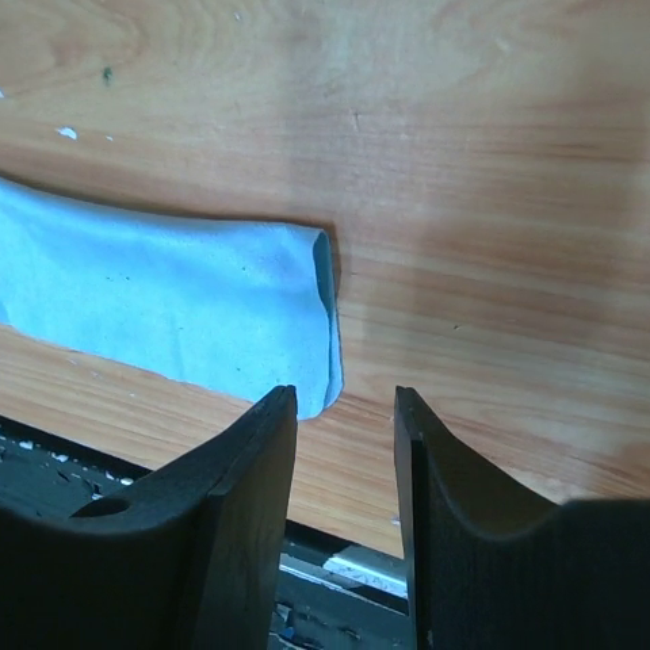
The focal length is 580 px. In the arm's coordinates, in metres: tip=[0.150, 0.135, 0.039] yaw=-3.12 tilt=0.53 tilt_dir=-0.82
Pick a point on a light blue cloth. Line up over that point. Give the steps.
Light blue cloth: at (194, 298)
Spot straight below the gripper: (379, 349)
Offset right in the picture ≈ -0.061 m
Offset up in the picture ≈ 0.008 m
Picture right, in the arm's axes = (cos(yaw), sin(yaw)) = (cos(-3.12), sin(-3.12)) = (-1.000, -0.022)
Picture up, in the arm's axes = (-sin(yaw), cos(yaw)) = (0.022, -1.000)
Move = offset right × picture right + offset up × picture up = -0.061 × (-1.000, -0.022) + 0.008 × (0.022, -1.000) = (0.061, -0.007) m
New position = tip + move = (0.150, 0.135) + (0.061, -0.007) = (0.211, 0.128) m
Length of the move = √(0.061² + (-0.007)²) = 0.061 m
Lined up to begin with (within 0.02 m)? 0.061 ≥ 0.02, so no
